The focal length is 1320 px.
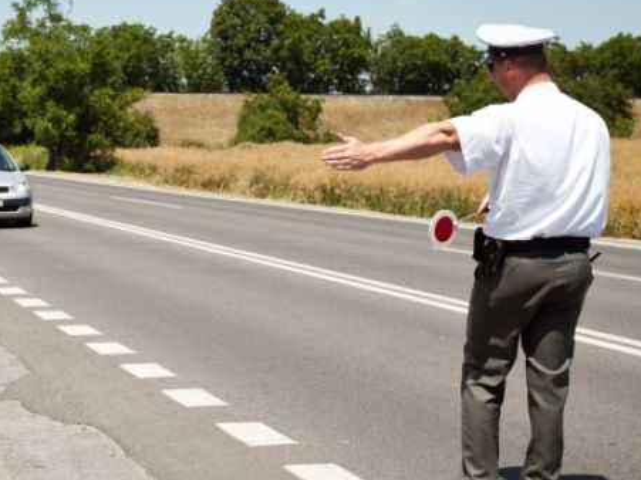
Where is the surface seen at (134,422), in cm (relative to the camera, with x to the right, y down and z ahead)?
(-100, 98, 707)

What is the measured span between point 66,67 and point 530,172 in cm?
6879

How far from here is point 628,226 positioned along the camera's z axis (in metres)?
25.9

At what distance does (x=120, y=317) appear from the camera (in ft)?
37.7

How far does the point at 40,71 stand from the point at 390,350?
217 ft

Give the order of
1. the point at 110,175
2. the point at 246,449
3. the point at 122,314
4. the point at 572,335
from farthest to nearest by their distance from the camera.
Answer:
the point at 110,175 > the point at 122,314 > the point at 246,449 > the point at 572,335

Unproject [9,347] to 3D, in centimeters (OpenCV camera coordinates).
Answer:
(-231, 80, 975)

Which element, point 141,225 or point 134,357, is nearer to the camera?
point 134,357

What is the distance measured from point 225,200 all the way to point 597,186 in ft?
103

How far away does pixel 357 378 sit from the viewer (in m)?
8.55

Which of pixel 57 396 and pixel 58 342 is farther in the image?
pixel 58 342

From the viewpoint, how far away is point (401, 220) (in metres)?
28.1

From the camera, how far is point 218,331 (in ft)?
35.0

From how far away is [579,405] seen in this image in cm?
773

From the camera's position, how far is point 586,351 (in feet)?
32.2

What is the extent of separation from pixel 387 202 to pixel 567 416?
26487mm

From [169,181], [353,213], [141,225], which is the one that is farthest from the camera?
[169,181]

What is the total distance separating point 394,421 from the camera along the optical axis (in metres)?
7.20

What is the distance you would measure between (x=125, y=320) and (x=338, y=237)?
10.9m

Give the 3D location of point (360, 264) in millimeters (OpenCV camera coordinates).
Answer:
(507, 318, 16914)

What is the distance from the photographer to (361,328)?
10935 mm

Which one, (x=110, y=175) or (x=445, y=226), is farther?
(x=110, y=175)

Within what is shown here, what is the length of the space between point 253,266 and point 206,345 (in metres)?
6.62
